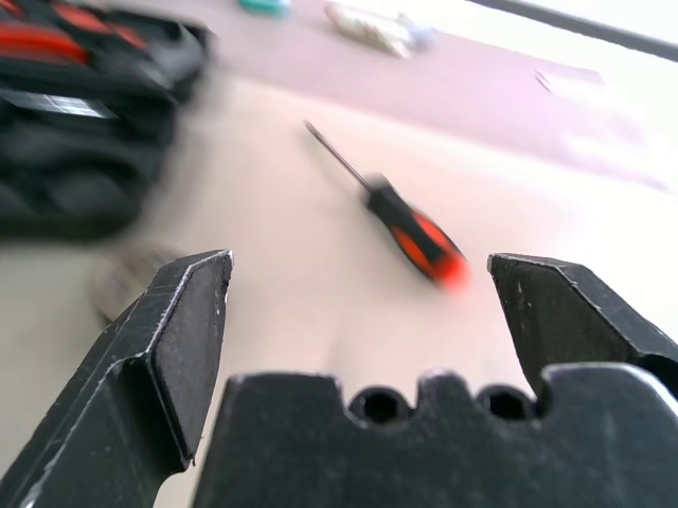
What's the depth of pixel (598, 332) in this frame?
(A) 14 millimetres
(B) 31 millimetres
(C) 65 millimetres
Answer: (C)
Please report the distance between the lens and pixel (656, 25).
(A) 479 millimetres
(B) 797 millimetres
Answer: (B)
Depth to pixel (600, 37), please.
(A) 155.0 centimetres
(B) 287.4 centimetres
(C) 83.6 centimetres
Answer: (C)
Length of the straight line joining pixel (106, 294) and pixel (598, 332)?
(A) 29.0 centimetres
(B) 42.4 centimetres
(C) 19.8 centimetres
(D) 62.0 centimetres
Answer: (C)
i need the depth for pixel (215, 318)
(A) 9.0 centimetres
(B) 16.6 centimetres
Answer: (A)
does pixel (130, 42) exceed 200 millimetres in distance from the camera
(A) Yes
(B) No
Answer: (A)
